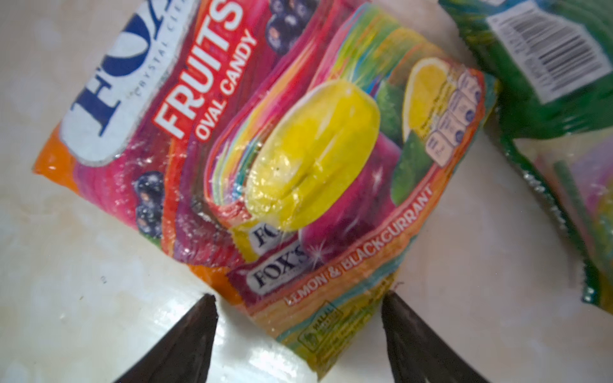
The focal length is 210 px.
Operator: camera to the point at (255, 56) distance pls
Answer in cm.
Robot: 7.1 centimetres
Operator: I'd like the distance from the camera to the point at (244, 176). Answer in cm.
Robot: 7.0 centimetres
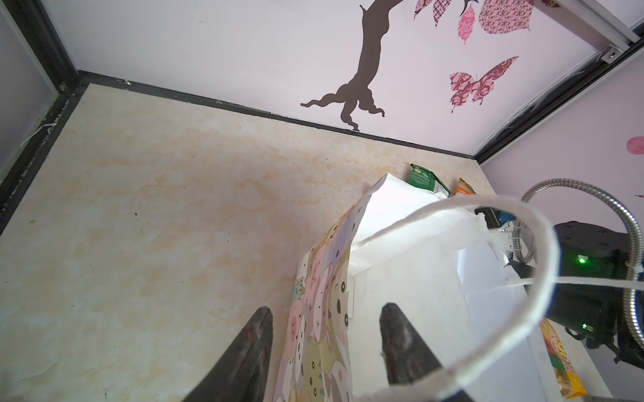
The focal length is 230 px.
Operator: camera to the point at (221, 324) distance pls
Answer in cm.
Robot: 31.8 centimetres
Operator: I'd like the distance from the camera to the point at (575, 254). Answer in cm.
Robot: 24.5 centimetres
